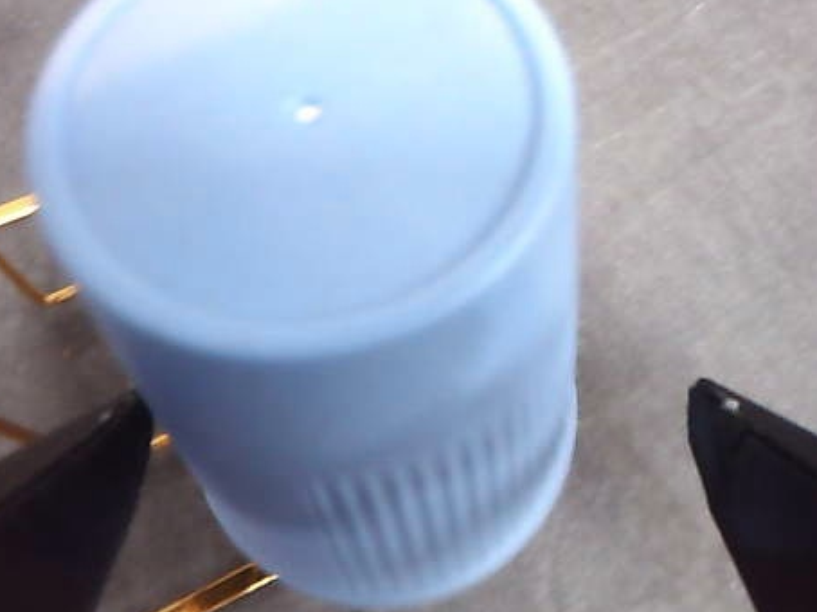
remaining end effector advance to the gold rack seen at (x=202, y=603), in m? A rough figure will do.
Roughly 0.04 meters ahead of the tips.
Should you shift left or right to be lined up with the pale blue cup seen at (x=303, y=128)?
Left, that's it.
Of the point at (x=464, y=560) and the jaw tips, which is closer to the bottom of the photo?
The point at (x=464, y=560) is closer to the bottom edge than the jaw tips.
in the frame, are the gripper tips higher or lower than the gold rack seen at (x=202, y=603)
In the frame, the gripper tips appear higher than the gold rack seen at (x=202, y=603).
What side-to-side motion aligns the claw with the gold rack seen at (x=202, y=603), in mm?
Just about 52 millimeters left.
